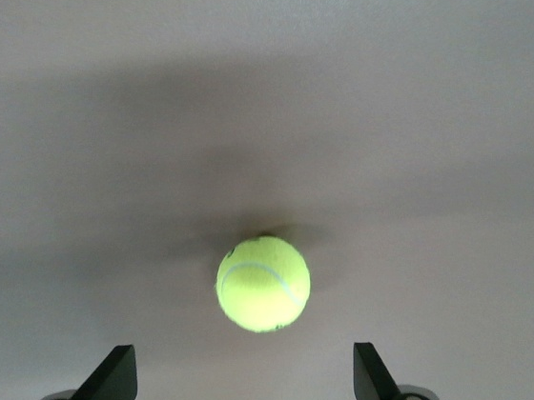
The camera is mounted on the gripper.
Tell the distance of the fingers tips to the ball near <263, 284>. 3.5 inches
